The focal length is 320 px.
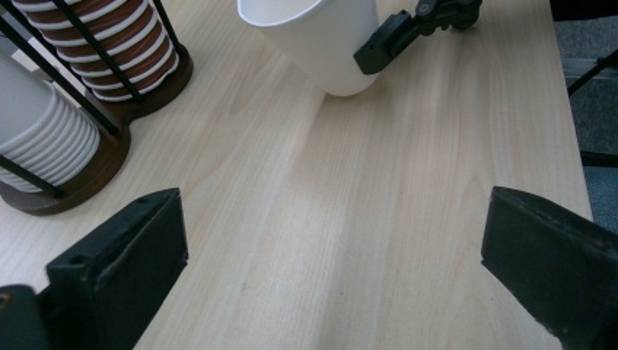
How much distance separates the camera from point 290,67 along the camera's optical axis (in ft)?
0.967

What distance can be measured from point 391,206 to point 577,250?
141 millimetres

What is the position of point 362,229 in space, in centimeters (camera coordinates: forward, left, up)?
(19.9, -3.4, -3.4)

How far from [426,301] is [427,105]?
0.476 ft

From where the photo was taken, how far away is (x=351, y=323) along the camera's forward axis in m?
0.171

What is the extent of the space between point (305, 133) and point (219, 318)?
14.2 cm

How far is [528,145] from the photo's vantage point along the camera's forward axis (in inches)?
8.33

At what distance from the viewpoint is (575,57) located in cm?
101.9

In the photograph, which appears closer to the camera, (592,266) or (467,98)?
(592,266)

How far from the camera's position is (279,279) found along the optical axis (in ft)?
0.625

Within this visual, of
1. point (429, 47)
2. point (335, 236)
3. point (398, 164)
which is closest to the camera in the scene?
point (335, 236)

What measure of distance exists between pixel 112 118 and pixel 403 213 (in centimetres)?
25.5

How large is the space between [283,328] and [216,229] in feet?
0.261

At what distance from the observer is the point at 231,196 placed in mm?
228

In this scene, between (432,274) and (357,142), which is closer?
(432,274)

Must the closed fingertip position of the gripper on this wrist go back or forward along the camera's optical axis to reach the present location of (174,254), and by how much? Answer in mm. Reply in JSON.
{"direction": "back", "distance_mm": 30}

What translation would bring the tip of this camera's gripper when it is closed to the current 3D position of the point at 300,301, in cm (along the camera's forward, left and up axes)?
(6.8, 1.4, -6.5)

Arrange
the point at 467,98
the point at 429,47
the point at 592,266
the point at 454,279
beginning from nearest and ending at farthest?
the point at 592,266 → the point at 454,279 → the point at 467,98 → the point at 429,47

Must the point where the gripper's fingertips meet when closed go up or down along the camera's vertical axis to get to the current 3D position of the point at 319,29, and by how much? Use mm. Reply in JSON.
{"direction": "up", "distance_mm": 94}

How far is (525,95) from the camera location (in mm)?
233

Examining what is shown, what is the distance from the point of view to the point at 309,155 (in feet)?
0.778

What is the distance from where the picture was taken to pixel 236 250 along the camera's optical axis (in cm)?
20.5

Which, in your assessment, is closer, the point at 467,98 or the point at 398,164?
the point at 398,164

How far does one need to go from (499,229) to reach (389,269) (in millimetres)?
107

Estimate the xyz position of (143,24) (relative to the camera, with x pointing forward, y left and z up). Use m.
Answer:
(0.256, 0.135, 0.123)

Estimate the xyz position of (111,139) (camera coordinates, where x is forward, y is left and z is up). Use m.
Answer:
(0.263, 0.165, 0.030)

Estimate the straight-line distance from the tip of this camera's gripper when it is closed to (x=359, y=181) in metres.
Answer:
0.107
